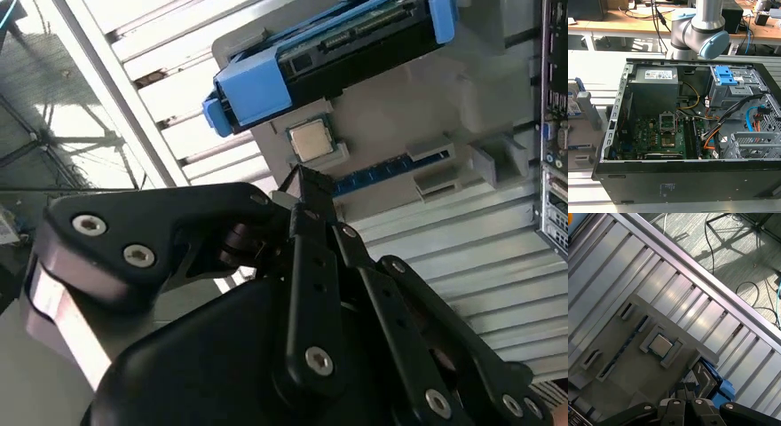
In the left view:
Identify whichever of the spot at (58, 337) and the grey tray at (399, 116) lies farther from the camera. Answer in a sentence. Of the two, the spot at (58, 337) and the grey tray at (399, 116), the farther is the grey tray at (399, 116).
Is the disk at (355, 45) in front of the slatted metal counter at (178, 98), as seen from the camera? Yes
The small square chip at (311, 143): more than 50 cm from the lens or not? No
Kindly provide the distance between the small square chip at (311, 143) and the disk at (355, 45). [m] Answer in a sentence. The small square chip at (311, 143) and the disk at (355, 45) sit about 0.164 m from each other.
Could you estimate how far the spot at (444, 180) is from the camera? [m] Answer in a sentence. The camera is separated from the spot at (444, 180) by 0.320 m.
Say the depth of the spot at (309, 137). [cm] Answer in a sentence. The range from the camera to the spot at (309, 137) is 30.8 cm.
